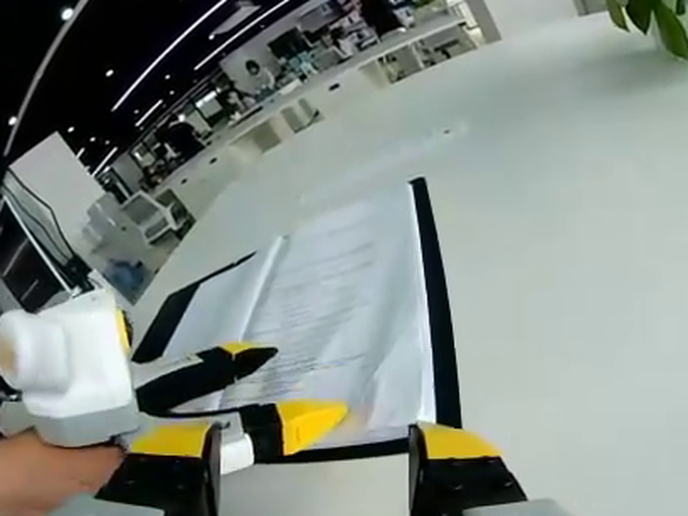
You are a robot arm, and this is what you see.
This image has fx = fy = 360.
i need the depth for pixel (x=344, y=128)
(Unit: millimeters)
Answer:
I'd estimate 831 mm.
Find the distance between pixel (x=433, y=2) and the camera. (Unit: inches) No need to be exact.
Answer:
Estimated at 152 in.
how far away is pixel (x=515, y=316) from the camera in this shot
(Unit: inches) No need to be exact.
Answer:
Roughly 8 in from the viewpoint.
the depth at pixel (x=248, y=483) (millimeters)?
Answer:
Depth: 208 mm.
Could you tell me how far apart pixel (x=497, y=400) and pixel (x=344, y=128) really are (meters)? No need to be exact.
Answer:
About 0.77 m, straight-line.
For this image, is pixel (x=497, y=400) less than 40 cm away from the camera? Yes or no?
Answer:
Yes.
